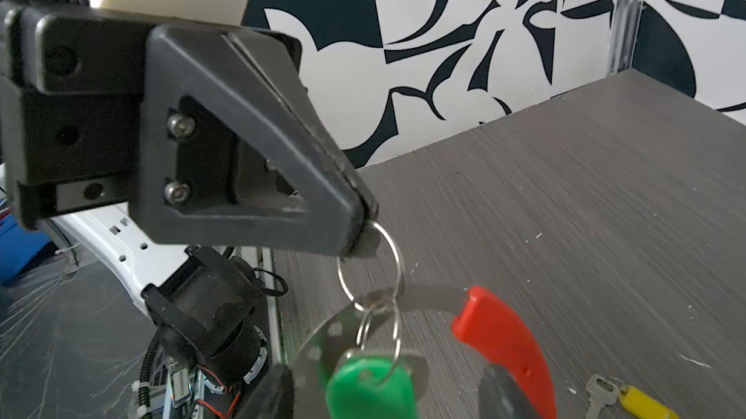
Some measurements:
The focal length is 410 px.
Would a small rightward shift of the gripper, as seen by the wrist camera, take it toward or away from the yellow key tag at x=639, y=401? toward
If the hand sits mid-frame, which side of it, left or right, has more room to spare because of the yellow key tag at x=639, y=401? left
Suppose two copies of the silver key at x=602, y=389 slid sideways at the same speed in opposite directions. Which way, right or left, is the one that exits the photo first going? right
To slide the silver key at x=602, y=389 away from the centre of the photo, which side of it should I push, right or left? left
